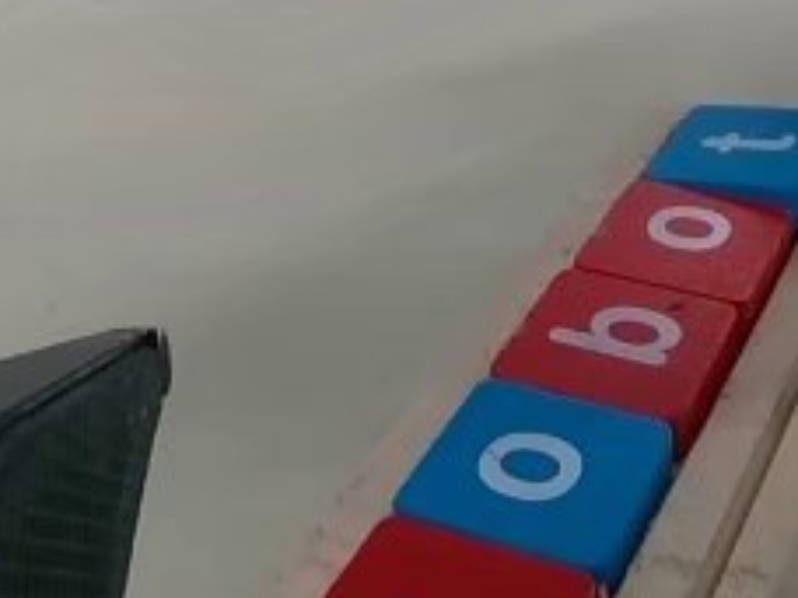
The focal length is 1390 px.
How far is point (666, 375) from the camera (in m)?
0.212
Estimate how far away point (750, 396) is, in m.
0.218
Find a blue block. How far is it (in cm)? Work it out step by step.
Position in the image: (558, 477)
Opposite edges: (442, 435), (653, 512)
Apparent span = √((653 − 442)² + (512 − 435)²) = 225 px
Actual span ≈ 3.2 cm
Depth = focal length × actual span / apparent span = 1390 × 3.2 / 225 = 19.8 cm
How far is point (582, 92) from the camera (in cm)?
31.4
